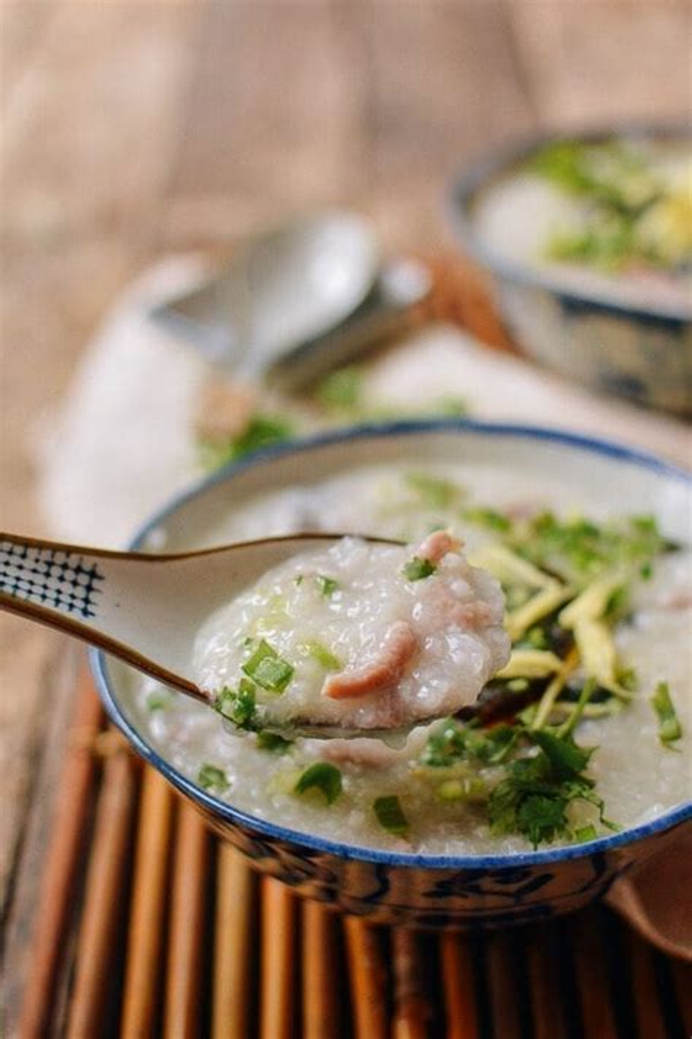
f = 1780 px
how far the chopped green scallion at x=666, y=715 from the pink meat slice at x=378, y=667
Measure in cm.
approximately 7.2 centimeters
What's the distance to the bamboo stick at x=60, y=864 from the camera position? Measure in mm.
approximately 415 millimeters
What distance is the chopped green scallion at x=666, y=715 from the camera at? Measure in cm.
approximately 37.9 centimeters
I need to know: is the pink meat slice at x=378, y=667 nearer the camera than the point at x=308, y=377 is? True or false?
true
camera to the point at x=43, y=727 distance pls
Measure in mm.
approximately 462 millimeters
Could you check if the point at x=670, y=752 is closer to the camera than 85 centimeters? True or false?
true
